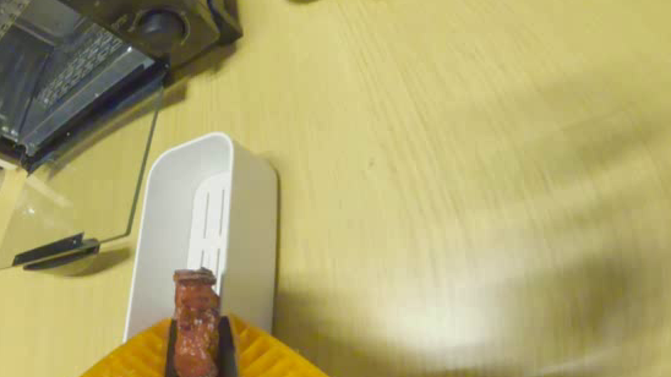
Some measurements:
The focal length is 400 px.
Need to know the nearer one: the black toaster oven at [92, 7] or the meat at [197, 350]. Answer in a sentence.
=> Looking at the black toaster oven at [92, 7] and the meat at [197, 350], what sits nearer the lens is the meat.
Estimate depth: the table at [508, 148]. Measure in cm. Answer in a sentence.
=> The distance between the lens and the table at [508, 148] is 17.4 cm.
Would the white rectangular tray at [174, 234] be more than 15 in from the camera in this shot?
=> No.
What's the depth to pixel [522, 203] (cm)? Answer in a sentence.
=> Measured from the camera, pixel [522, 203] is 16.2 cm away.
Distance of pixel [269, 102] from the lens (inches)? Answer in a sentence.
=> Pixel [269, 102] lies at roughly 10.7 in from the camera.
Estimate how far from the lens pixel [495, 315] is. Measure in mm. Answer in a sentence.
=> From the lens, pixel [495, 315] is about 147 mm away.
